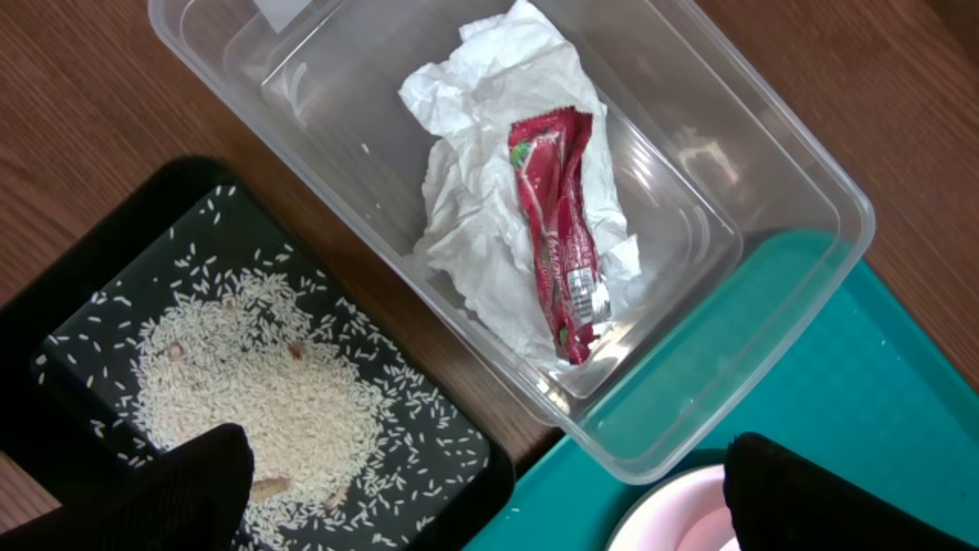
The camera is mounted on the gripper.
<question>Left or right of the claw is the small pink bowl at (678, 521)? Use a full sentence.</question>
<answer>To grasp the small pink bowl at (678, 521), the jaws have to slide right.</answer>
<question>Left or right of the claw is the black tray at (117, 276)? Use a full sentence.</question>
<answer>To grasp the black tray at (117, 276), the jaws have to slide left.</answer>
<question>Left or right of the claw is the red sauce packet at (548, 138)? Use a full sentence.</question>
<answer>To grasp the red sauce packet at (548, 138), the jaws have to slide right.</answer>
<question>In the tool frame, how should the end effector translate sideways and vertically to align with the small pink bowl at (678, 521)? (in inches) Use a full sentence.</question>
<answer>The in-plane displacement from the gripper axis to the small pink bowl at (678, 521) amounts to 5.0 in right and 8.7 in down.</answer>
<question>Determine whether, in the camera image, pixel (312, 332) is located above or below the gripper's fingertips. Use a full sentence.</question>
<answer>Pixel (312, 332) appears above the gripper's fingertips in the camera image.</answer>
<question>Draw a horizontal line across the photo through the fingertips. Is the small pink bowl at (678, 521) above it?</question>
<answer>No.</answer>
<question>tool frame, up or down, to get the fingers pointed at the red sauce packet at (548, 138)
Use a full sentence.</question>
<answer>To aim directly at the red sauce packet at (548, 138), the end effector must shift, in its own frame, up.</answer>
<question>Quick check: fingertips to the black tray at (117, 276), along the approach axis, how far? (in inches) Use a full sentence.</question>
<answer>Looking down the gripper's axis, the fingertips are behind the black tray at (117, 276) by 7.7 in.</answer>
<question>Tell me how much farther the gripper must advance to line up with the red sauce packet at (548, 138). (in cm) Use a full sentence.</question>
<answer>Ignoring sideways offset, the red sauce packet at (548, 138) is ahead of the fingertips along the gripper's axis by 20.8 cm.</answer>
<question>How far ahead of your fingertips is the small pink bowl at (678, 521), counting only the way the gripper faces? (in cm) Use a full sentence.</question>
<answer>The approach depth from the fingertips to the small pink bowl at (678, 521) is about 15.6 cm.</answer>
